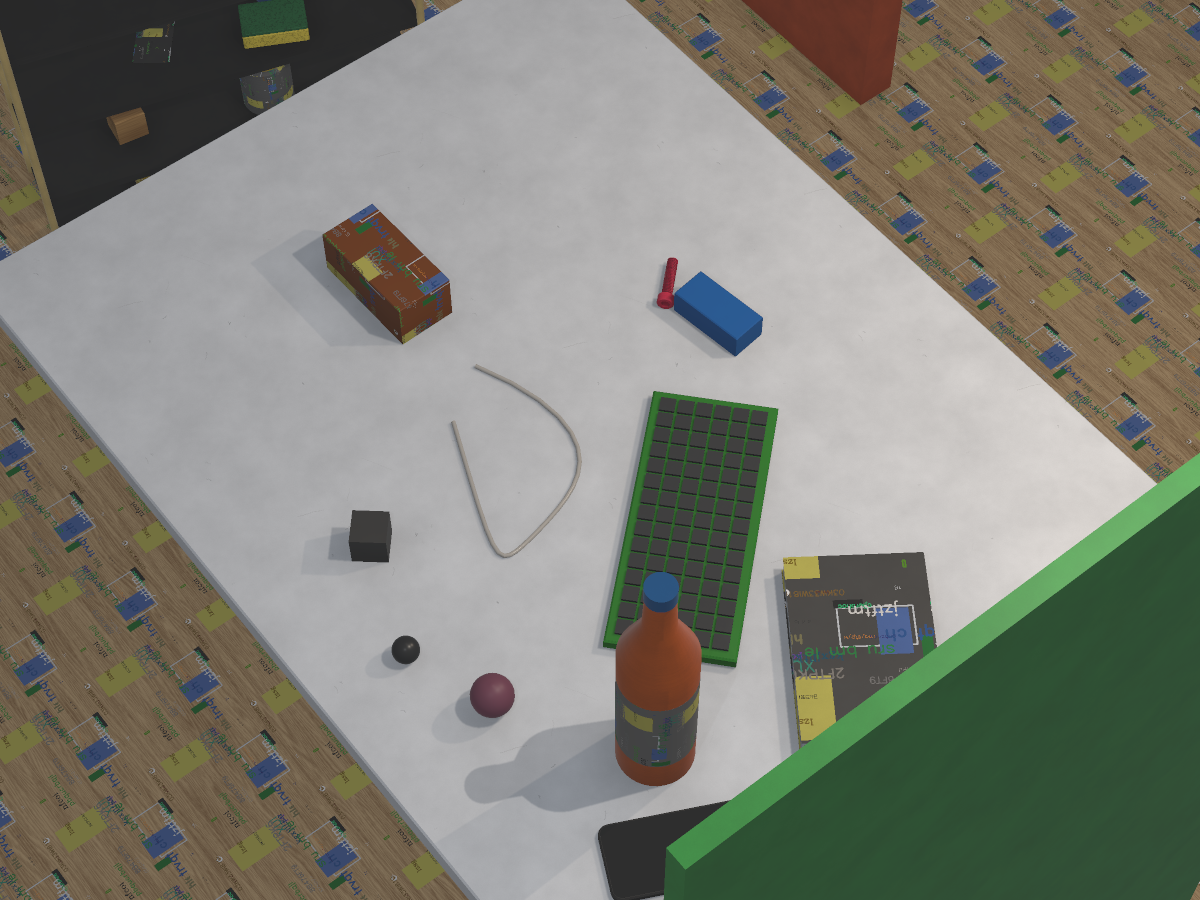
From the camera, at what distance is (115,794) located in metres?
3.22

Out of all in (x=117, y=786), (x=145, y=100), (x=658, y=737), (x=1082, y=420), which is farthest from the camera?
(x=145, y=100)

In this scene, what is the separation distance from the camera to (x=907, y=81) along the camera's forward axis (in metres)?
3.92

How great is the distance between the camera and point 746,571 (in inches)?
93.87

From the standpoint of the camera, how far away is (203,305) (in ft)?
8.48

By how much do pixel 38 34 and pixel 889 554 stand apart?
1592 millimetres

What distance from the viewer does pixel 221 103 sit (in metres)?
3.68

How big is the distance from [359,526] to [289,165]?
1.667ft

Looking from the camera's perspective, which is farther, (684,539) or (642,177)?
(642,177)

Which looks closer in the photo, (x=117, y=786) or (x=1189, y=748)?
(x=1189, y=748)

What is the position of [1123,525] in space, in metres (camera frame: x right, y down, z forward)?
(0.376, 0.054, 1.746)

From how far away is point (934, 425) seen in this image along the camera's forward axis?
249.7cm

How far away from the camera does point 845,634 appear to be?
2.33m

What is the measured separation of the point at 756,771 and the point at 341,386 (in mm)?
608

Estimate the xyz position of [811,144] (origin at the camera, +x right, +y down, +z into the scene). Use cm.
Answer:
(33.5, -48.3, 384.2)

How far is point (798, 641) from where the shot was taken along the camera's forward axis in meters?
2.33

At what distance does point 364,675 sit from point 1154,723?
741 millimetres
